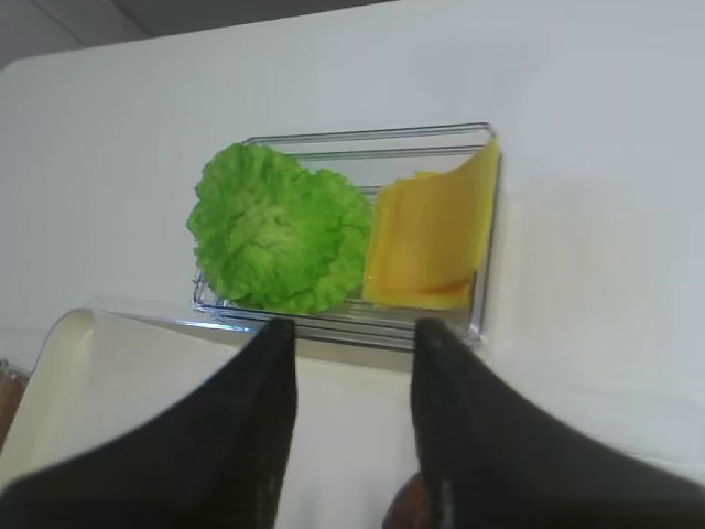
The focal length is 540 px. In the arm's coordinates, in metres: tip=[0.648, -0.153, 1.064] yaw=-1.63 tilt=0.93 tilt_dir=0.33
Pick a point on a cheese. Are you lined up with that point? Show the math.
Cheese: at (432, 234)
Going straight down, the gripper lands at: (533, 451)
Gap right in the image ≈ -0.034 m
Gap up in the image ≈ 0.122 m
Image right, in the arm's axes = (cos(yaw), sin(yaw)) = (cos(-1.63), sin(-1.63)) = (-0.059, -0.998)
Image up, in the arm's axes = (-sin(yaw), cos(yaw)) = (0.998, -0.059)
Move = gap right × image right + gap up × image up = -0.034 × (-0.059, -0.998) + 0.122 × (0.998, -0.059) = (0.124, 0.027) m
Target = tip + move = (0.648, -0.153) + (0.124, 0.027) = (0.772, -0.126) m
Distance to move = √(0.124² + 0.027²) = 0.127 m
Lined up (within 0.02 m)? 0.127 ≥ 0.02, so no
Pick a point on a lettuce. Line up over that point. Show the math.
Lettuce: at (282, 227)
Going straight down, the gripper lands at: (533, 451)
Gap right in the image ≈ -0.145 m
Gap up in the image ≈ 0.152 m
Image right, in the arm's axes = (cos(yaw), sin(yaw)) = (cos(-1.63), sin(-1.63)) = (-0.059, -0.998)
Image up, in the arm's axes = (-sin(yaw), cos(yaw)) = (0.998, -0.059)
Move = gap right × image right + gap up × image up = -0.145 × (-0.059, -0.998) + 0.152 × (0.998, -0.059) = (0.160, 0.136) m
Target = tip + move = (0.648, -0.153) + (0.160, 0.136) = (0.808, -0.017) m
Distance to move = √(0.160² + 0.136²) = 0.210 m
Lined up already (within 0.02 m)? 0.210 ≥ 0.02, so no
